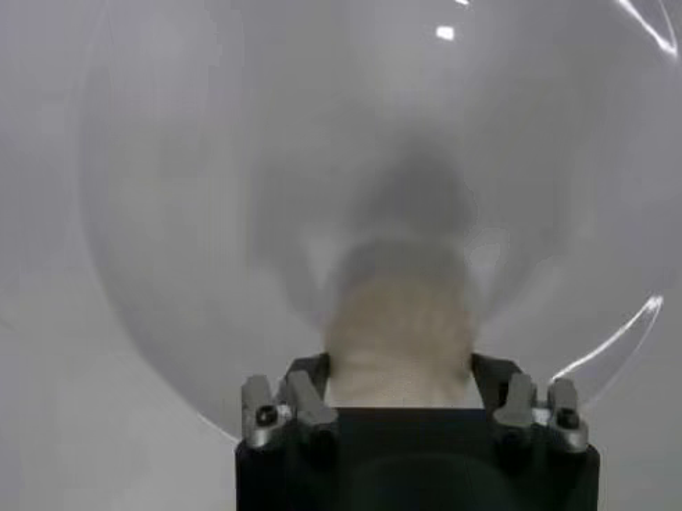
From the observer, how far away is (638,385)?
0.269 metres

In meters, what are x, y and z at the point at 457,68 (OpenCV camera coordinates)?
(0.062, -0.100, 0.242)

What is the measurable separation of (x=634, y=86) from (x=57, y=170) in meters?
0.308

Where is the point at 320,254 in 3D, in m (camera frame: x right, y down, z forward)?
(-0.011, 0.000, 0.250)

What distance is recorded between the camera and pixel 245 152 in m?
0.241

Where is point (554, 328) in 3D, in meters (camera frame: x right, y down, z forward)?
(0.123, 0.042, 0.254)

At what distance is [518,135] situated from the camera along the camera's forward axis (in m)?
0.246

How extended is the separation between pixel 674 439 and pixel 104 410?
34.5 cm

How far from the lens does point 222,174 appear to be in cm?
24.1

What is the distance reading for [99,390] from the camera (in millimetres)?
258

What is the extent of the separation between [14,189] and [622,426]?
37.1 centimetres

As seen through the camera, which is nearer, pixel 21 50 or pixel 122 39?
pixel 122 39

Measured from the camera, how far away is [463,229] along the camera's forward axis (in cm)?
25.0

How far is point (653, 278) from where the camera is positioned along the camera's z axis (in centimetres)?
25.1

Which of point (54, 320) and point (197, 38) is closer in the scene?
point (197, 38)

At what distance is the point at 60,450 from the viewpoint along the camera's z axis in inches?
10.23

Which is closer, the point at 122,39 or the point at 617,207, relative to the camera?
the point at 122,39

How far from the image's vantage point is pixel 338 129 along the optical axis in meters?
0.243

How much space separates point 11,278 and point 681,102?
1.210ft

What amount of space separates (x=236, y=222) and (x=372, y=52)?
0.113 m

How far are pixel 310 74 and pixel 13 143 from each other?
0.155 m
